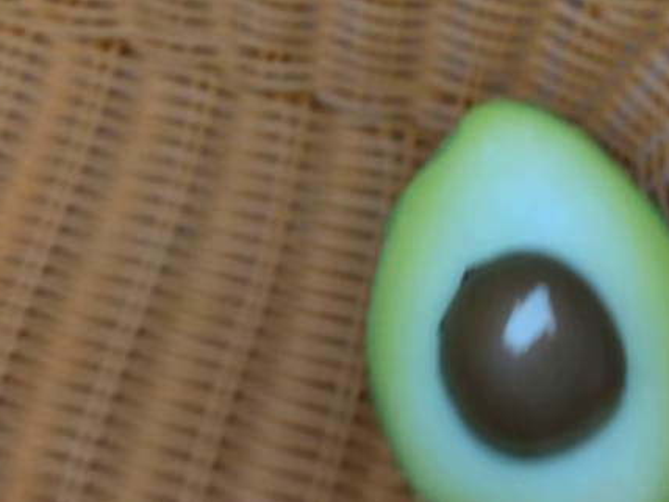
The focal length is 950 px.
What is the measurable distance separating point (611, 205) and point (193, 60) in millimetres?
104

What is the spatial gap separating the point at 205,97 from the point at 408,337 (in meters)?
0.082

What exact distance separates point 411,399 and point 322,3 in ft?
0.284

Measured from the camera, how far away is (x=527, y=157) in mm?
190

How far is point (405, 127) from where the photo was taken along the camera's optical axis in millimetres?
229

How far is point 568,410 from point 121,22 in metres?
0.134

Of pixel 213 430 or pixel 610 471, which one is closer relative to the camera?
pixel 610 471

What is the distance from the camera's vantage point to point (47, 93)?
228mm

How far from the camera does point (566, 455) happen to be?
0.573 ft

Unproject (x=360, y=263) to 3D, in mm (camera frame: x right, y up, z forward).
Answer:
(6, -3, 222)

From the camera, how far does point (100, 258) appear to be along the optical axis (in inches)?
8.67

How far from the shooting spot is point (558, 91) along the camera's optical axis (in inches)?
8.33

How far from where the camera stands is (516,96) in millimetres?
216

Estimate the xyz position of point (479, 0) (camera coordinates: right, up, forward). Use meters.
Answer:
(0.030, 0.052, 0.196)

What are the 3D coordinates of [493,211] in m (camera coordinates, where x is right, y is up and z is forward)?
(0.031, 0.008, 0.187)

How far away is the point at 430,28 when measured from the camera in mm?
204

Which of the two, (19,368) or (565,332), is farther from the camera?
(19,368)

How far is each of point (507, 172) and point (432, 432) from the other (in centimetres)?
5.3

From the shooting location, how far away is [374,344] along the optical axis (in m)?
0.190

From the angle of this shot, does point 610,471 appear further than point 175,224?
No

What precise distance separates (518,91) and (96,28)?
101mm
